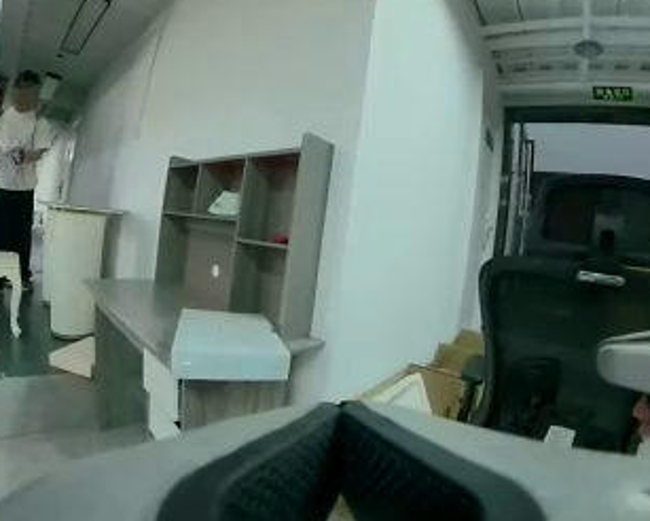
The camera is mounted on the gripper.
Query: In this image, is point (134, 130) over 1.6 meters away from the camera?
Options: Yes | No
Result: Yes
Query: Please determine how far apart point (394, 162) and point (430, 299) are.
Options: 0.8 meters | 0.5 meters
Result: 0.8 meters
Query: Estimate the distance between the camera and point (94, 87).
Options: 3.4 meters | 7.2 meters
Result: 3.4 meters
